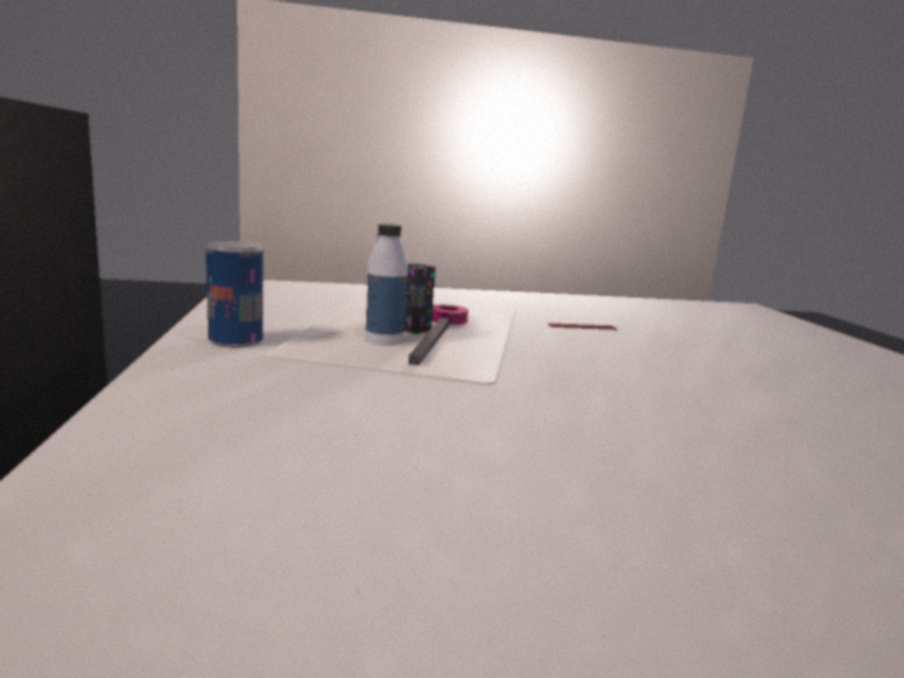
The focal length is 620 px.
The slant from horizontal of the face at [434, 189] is 90 deg.
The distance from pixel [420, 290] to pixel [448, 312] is 3.7 inches.
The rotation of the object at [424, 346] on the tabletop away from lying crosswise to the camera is 80 deg.
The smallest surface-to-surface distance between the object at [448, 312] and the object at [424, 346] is 0.5 inches.
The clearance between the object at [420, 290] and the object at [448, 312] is 1.8 inches.
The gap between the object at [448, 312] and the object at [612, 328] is 5.2 inches.
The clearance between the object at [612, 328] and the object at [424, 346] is 6.8 inches.
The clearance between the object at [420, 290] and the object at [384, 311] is 1.3 inches.
